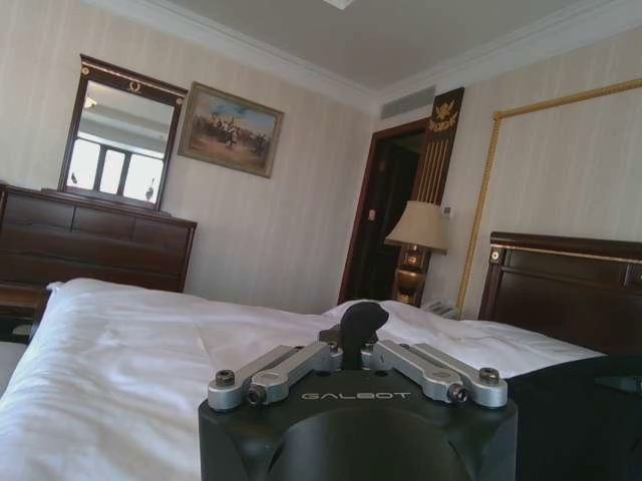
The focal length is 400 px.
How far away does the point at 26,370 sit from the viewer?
2.263 ft

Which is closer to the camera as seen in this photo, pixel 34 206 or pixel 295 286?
pixel 34 206

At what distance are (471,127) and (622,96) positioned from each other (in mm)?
954

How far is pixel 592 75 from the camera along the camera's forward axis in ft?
6.926

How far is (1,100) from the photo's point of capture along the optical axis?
2.675 metres

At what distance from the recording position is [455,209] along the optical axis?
2.797 metres

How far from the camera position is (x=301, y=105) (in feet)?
11.940

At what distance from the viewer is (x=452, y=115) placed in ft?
9.674

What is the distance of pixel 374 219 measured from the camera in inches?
153.65

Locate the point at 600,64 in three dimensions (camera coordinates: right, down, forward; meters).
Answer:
(1.468, -0.965, 2.084)

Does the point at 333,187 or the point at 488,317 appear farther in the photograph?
the point at 333,187

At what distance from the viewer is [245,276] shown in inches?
139.67

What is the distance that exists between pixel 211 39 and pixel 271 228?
1.659 meters

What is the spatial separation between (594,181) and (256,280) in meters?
2.631

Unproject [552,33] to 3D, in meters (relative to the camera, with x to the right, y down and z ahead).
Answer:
(1.374, -1.281, 2.360)

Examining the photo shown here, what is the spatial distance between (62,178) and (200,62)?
4.580 feet

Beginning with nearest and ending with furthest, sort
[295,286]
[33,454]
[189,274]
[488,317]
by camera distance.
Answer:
[33,454]
[488,317]
[189,274]
[295,286]

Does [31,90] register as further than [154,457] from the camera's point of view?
Yes

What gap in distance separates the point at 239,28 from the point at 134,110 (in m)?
1.080

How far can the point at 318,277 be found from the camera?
12.717 ft

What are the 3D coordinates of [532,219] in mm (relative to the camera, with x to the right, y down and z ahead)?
(1200, -151, 2267)

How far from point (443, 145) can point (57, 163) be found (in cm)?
285.0

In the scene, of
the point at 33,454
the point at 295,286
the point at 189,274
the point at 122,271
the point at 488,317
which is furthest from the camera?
the point at 295,286
